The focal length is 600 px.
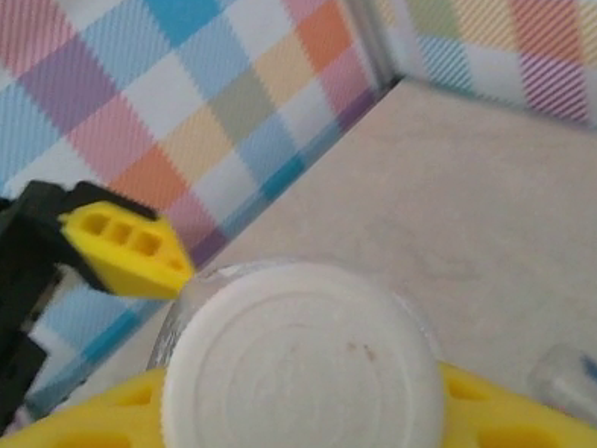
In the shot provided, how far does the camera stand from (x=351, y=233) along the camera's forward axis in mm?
768

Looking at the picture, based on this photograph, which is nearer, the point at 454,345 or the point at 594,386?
the point at 594,386

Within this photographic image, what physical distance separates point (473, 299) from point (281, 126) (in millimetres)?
411

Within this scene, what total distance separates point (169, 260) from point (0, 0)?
507mm

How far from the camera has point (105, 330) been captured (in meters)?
0.852

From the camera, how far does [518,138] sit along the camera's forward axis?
2.495ft

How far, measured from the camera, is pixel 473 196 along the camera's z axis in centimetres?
72.7

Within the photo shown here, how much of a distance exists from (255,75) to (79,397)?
48.9cm

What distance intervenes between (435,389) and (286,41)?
0.832 metres

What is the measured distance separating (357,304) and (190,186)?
792mm

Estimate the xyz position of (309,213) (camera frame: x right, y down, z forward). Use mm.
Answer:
(14, -16, 823)

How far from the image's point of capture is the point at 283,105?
2.924 feet

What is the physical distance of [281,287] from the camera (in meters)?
0.071

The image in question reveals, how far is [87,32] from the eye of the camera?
2.208 ft

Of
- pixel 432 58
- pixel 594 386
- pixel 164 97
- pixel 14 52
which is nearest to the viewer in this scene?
pixel 594 386

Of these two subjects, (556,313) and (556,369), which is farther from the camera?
(556,313)

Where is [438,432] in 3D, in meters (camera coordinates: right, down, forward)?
(0.015, 0.023, 0.067)

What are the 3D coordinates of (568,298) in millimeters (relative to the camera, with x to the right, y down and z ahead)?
(266, 73, 596)

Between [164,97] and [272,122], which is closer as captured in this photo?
[164,97]

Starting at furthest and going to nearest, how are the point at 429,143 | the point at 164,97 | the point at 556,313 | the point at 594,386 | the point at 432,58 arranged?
the point at 432,58 > the point at 429,143 > the point at 164,97 > the point at 556,313 > the point at 594,386

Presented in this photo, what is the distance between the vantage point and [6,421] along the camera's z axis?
0.861 feet

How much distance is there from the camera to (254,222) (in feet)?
2.806
